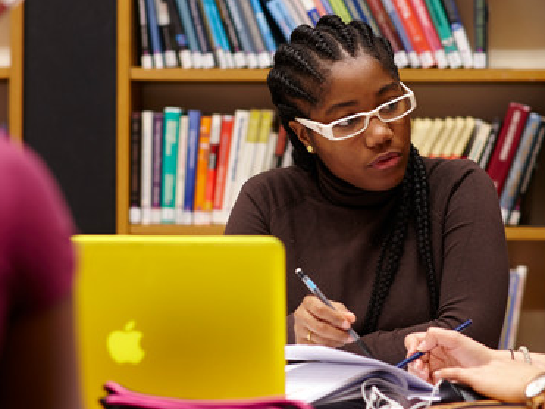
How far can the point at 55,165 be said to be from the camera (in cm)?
316

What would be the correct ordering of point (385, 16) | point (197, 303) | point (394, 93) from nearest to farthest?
1. point (197, 303)
2. point (394, 93)
3. point (385, 16)

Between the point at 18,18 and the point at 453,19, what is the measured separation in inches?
48.3

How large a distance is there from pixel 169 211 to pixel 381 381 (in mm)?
1772

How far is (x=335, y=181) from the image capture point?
2280mm

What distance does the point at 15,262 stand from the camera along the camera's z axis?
662 millimetres

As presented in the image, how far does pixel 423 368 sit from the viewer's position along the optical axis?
64.3 inches

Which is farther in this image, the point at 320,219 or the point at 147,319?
the point at 320,219

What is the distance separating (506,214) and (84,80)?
1.25 meters

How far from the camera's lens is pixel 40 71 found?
316 cm

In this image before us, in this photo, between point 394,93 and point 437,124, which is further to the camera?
point 437,124

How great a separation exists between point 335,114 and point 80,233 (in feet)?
3.97

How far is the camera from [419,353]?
163 centimetres

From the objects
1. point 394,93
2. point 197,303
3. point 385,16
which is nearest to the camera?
point 197,303

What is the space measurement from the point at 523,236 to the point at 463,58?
1.71 feet

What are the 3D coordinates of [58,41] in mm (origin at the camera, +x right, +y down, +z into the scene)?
(-612, -463, 3150)

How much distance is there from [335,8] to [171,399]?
2.07 metres

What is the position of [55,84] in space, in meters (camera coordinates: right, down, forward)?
(-0.62, -0.34, 3.15)

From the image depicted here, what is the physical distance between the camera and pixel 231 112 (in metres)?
3.33

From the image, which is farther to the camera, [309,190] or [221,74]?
[221,74]

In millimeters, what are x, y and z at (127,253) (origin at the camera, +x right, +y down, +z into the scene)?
(-164, 55, 1245)

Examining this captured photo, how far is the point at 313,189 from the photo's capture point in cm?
233

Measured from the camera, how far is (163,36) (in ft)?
10.3
